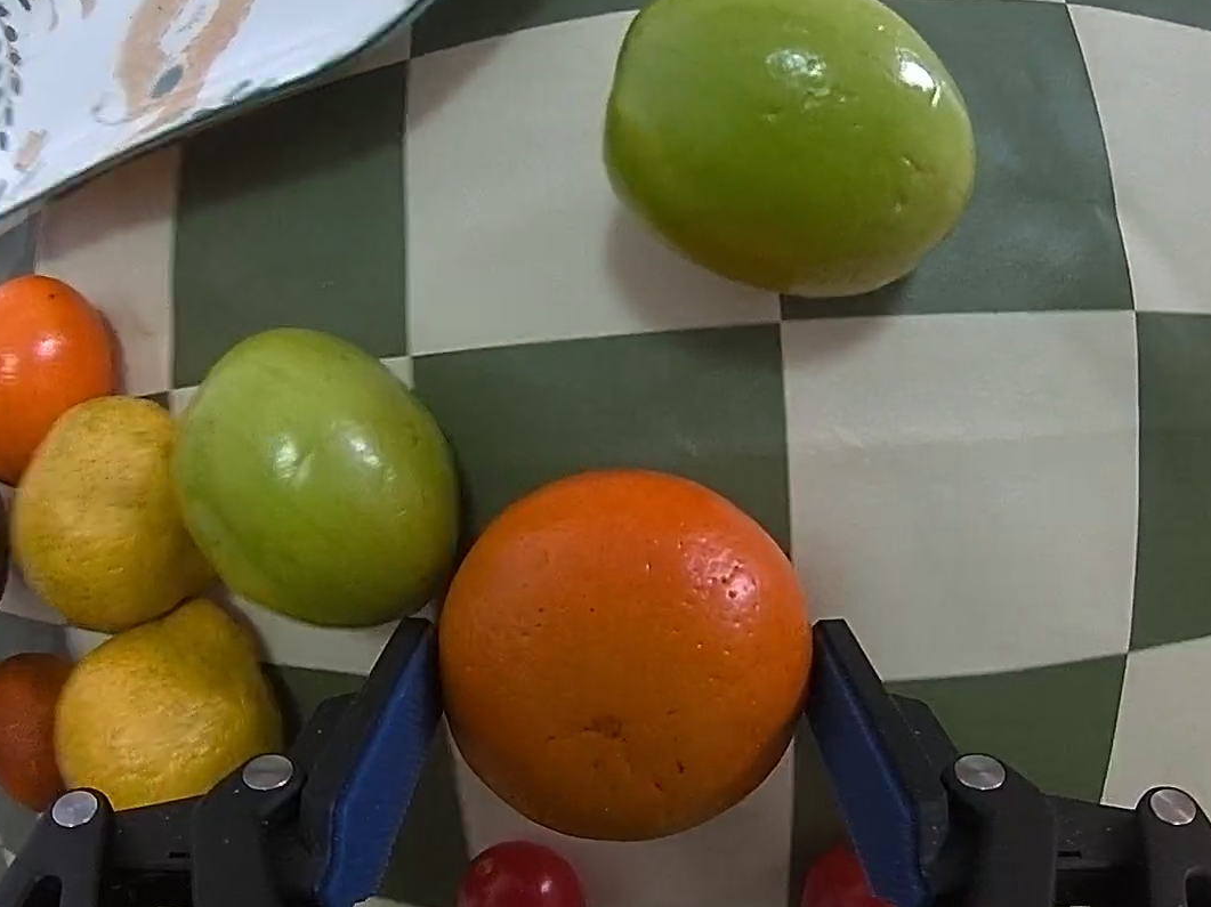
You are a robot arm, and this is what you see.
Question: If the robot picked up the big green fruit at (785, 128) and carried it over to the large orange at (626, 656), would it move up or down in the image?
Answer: down

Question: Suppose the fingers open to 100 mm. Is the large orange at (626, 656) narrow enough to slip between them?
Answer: yes

